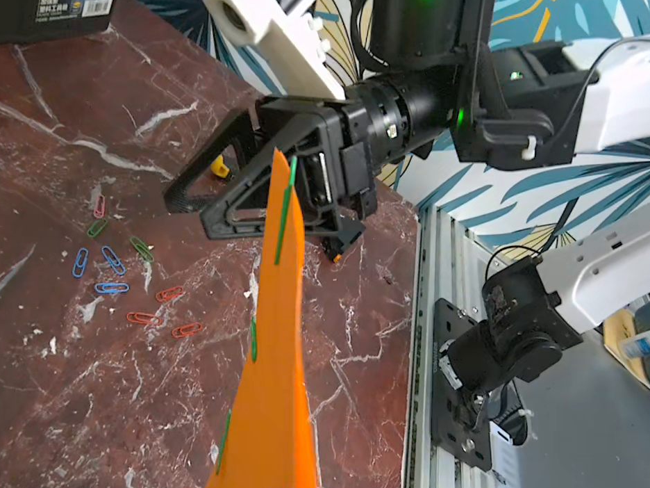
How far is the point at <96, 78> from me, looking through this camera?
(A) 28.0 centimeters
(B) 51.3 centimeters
(B)

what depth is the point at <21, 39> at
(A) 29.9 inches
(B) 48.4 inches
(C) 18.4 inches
(C)

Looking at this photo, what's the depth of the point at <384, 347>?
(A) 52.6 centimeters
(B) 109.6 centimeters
(A)

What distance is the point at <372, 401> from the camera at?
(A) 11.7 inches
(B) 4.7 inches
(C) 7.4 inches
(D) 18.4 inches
(D)

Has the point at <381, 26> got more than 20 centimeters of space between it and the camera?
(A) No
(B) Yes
(B)

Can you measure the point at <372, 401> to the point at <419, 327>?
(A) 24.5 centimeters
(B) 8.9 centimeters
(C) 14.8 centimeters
(C)

